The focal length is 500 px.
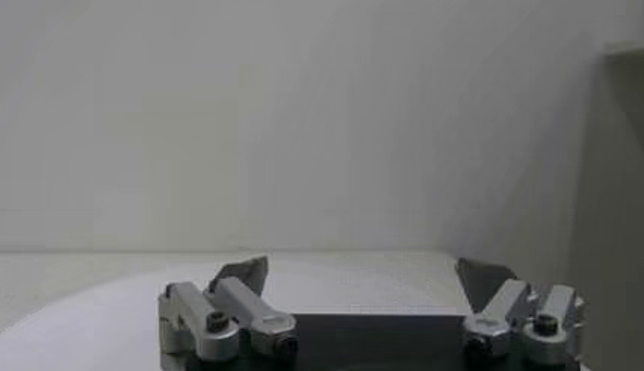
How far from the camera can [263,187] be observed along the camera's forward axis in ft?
2.109

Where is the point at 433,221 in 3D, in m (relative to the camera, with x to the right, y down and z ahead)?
(0.152, 0.049, 0.675)

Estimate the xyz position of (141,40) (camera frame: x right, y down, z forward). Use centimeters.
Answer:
(-22.1, -17.8, 60.2)

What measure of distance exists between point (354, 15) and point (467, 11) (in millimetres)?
154

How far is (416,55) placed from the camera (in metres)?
0.638

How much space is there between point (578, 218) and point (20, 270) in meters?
0.712

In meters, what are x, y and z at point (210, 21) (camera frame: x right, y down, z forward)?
(-0.138, -0.203, 0.606)

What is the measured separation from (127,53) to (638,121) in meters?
0.701

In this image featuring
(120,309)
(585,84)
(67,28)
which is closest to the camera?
(120,309)

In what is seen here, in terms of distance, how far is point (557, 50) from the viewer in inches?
25.89

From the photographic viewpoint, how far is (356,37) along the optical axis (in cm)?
62.6

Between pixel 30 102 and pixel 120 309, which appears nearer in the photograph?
pixel 120 309

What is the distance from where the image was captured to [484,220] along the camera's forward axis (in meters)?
0.683

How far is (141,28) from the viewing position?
60.0cm

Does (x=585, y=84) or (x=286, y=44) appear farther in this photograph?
(x=585, y=84)

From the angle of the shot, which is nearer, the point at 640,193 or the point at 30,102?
the point at 30,102

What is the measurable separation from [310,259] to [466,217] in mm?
224

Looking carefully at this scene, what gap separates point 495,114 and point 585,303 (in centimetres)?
31.3

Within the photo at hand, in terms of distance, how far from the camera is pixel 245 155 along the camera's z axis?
0.634 metres

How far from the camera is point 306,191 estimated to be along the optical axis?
0.650 m

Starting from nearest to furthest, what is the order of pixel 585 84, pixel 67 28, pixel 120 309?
1. pixel 120 309
2. pixel 67 28
3. pixel 585 84

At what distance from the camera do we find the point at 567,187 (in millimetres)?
688

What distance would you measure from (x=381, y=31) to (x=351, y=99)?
9.7 centimetres
